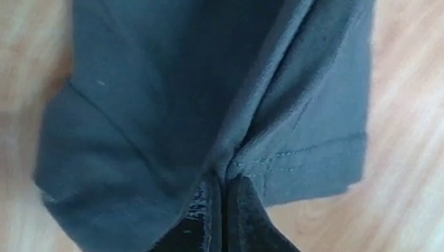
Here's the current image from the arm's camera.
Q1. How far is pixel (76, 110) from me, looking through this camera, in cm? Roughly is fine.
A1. 18 cm

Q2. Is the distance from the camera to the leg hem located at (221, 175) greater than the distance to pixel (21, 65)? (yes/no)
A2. No

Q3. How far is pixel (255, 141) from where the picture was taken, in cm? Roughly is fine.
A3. 15 cm

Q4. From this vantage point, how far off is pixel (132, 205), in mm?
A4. 194 mm

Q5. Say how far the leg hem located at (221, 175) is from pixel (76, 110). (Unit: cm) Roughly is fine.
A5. 6 cm

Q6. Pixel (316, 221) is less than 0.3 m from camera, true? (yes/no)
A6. Yes

